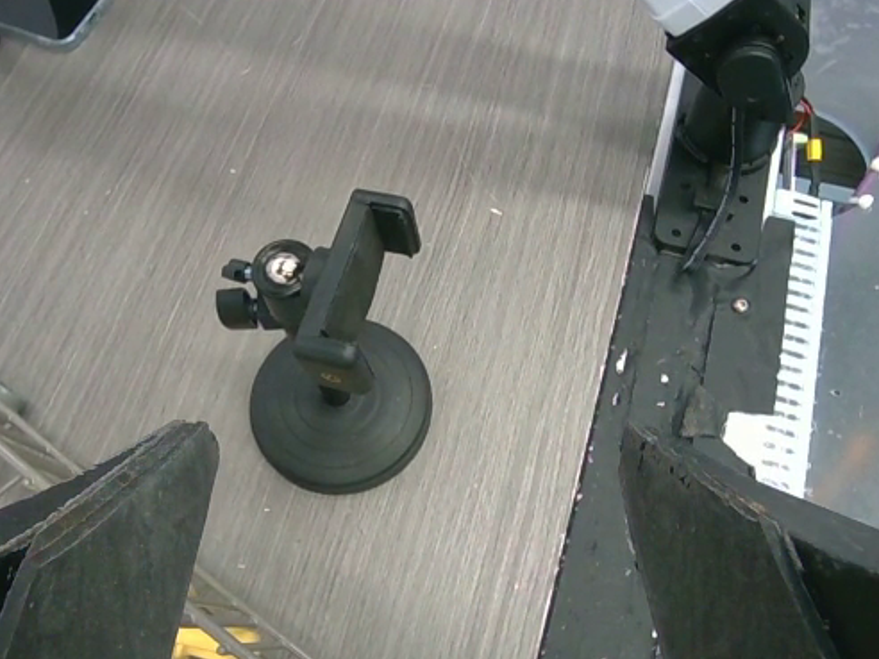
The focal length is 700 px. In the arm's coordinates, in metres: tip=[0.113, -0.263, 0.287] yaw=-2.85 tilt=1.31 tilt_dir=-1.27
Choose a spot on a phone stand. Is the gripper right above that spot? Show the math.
Phone stand: at (347, 438)
Where the gripper would land: (437, 586)
Gap right in the picture ≈ -0.052 m
Gap up in the picture ≈ 0.082 m
Picture right, in the arm's axes = (cos(yaw), sin(yaw)) = (cos(-2.85), sin(-2.85)) = (-0.958, -0.287)
Picture up, in the arm's axes = (-sin(yaw), cos(yaw)) = (0.287, -0.958)
Move = gap right × picture right + gap up × picture up = -0.052 × (-0.958, -0.287) + 0.082 × (0.287, -0.958) = (0.073, -0.064) m
New position = tip + move = (0.113, -0.263) + (0.073, -0.064) = (0.186, -0.327) m
Length of the move = √(0.073² + (-0.064)²) = 0.097 m
Lined up (within 0.02 m)? 0.097 ≥ 0.02, so no
